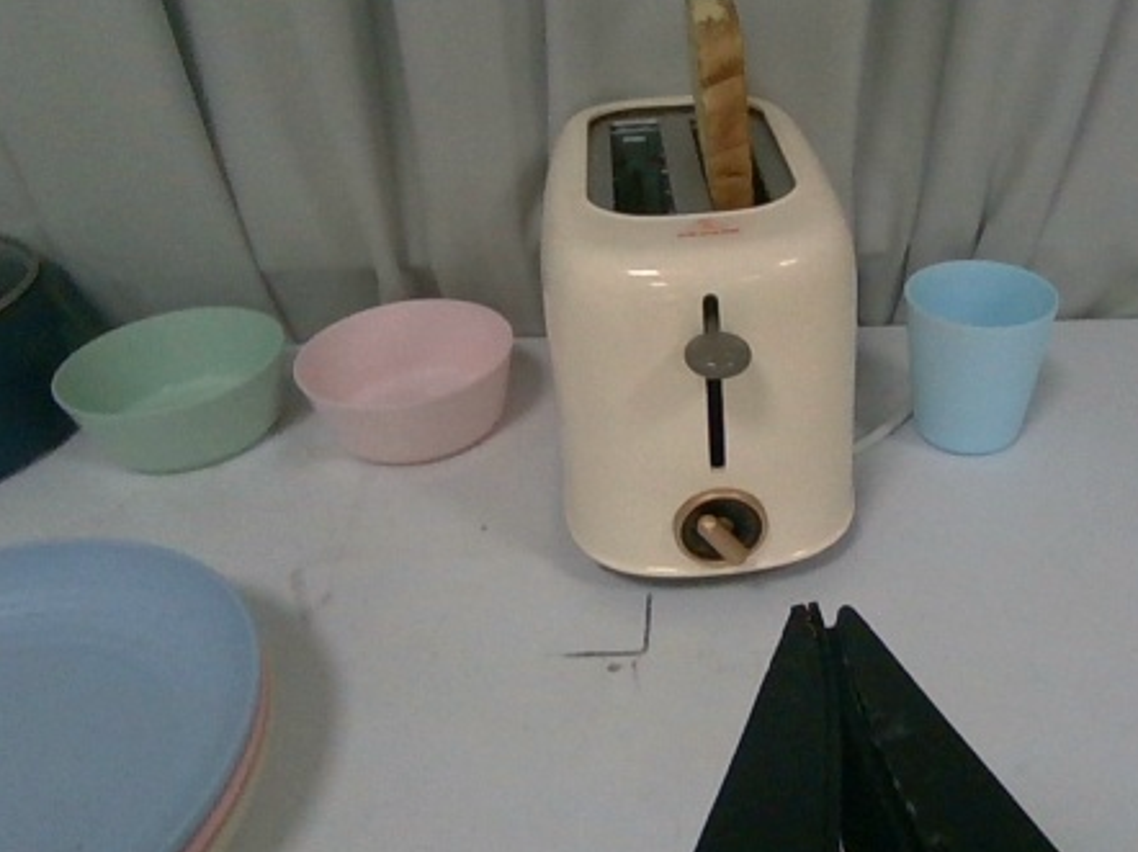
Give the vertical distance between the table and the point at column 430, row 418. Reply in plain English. Its height is 3.0 cm.
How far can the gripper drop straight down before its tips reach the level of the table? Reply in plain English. The drop is 24.9 cm.
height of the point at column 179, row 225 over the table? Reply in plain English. Its height is 9.7 cm.
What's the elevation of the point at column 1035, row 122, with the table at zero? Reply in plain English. Its height is 14.3 cm.
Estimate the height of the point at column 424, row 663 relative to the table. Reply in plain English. It's 0.0 cm up.
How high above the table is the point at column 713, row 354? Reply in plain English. Its height is 13.5 cm.
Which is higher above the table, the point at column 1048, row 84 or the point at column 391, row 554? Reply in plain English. It's the point at column 1048, row 84.
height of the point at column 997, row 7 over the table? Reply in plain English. Its height is 20.7 cm.
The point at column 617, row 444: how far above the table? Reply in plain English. It's 8.4 cm up.
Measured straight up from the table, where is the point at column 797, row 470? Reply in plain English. It's 6.5 cm up.
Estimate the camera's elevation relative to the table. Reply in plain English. It's 32.2 cm up.
